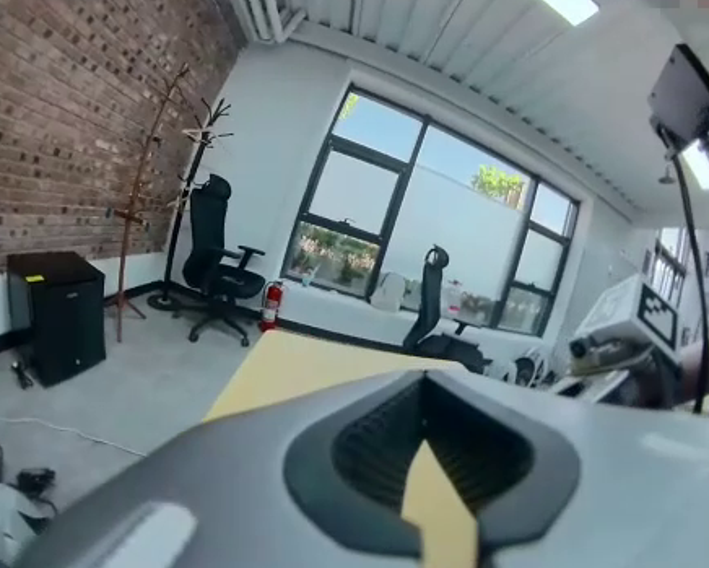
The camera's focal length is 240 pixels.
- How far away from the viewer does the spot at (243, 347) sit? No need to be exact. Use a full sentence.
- The depth of the spot at (243, 347) is 1.9m.
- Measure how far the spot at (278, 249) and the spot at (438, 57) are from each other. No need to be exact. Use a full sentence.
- The distance separating the spot at (278, 249) and the spot at (438, 57) is roughly 2.4m.
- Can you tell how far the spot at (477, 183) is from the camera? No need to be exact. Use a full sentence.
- The photo places the spot at (477, 183) at a depth of 2.4m.
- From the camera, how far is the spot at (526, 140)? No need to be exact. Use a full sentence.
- Relative to the camera, the spot at (526, 140) sits at a depth of 2.0m.
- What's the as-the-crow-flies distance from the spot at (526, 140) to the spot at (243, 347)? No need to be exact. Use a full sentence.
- distance from the spot at (526, 140) to the spot at (243, 347) is roughly 3.4m
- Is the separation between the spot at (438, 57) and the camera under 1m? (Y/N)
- N.
